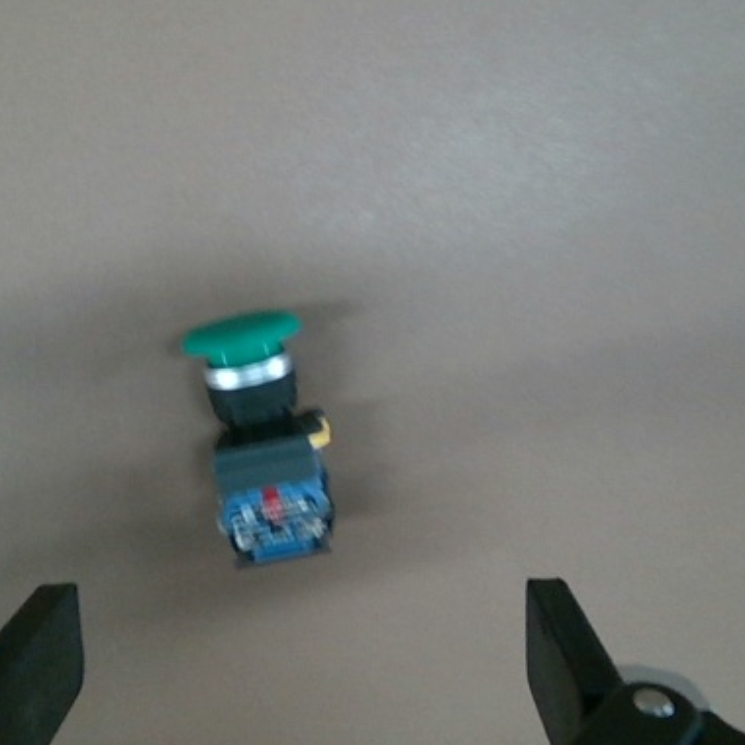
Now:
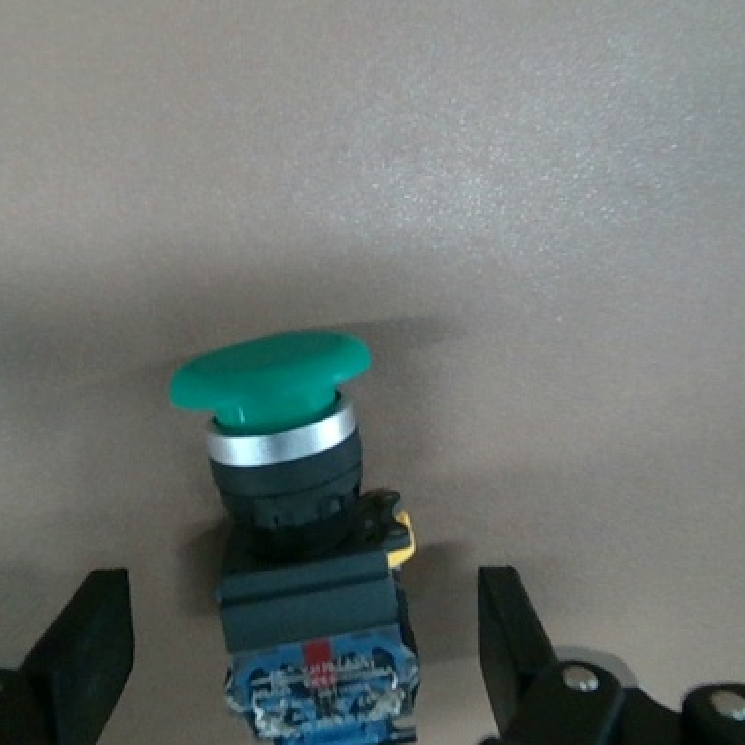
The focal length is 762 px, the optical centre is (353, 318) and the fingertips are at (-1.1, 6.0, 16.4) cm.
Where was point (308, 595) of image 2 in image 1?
[264, 462]
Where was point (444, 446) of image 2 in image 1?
[353, 381]
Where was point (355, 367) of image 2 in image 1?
[291, 332]
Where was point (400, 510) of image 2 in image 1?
[320, 416]
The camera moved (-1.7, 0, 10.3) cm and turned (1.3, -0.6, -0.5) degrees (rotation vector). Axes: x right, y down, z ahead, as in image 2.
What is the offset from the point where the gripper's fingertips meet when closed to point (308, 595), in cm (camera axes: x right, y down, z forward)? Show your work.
Match in image 1: (264, 462)
Lens distortion: small
Without the rotation = (264, 462) rotated by (-1.3, 0.6, 0.5) degrees = (270, 479)
Disparity in y = 479 - 595 = -116 px
Pixels from centre = 479 - 318 = 161 px
Depth = (focal length * move down - pixels from centre * move ahead) / disparity = (762 * 0 - 161 * 10.3) / (-116) = (0 - 1658.3) / (-116) = -1658.3 / (-116) = 14.3 cm
Right of the camera = (x - centre x) * depth / focal length = (308 - 353) * 14.3 / 762 = -0.8 cm
Down from the camera = (y - centre y) * depth / focal length = (595 - 318) * 14.3 / 762 = 5.2 cm
From the fingertips = (right, down, depth) - fingertips = (-0.8, 5.2, 14.3) - (-1.1, 6.0, 16.4) = (0.3, -0.8, -2.1) cm
Between the fingers? yes
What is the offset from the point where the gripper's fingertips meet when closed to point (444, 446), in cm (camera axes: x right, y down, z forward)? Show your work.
Match in image 1: (353, 381)
Lens distortion: small
Without the rotation = (353, 381) rotated by (-1.3, 0.6, 0.5) degrees = (360, 398)
Disparity in x = 360 - 444 = -84 px
Pixels from centre = 360 - 353 = 7 px
Depth = (focal length * move right - pixels from centre * move ahead) / disparity = (762 * (-1.7) - 7 * 10.3) / (-84) = (-1295.4 - 72.1) / (-84) = -1367.5 / (-84) = 16.3 cm
Right of the camera = (x - centre x) * depth / focal length = (444 - 353) * 16.3 / 762 = 1.9 cm
Down from the camera = (y - centre y) * depth / focal length = (446 - 318) * 16.3 / 762 = 2.7 cm
From the fingertips = (right, down, depth) - fingertips = (1.9, 2.7, 16.3) - (-1.1, 6.0, 16.4) = (3.0, -3.3, -0.1) cm
Between the fingers? no
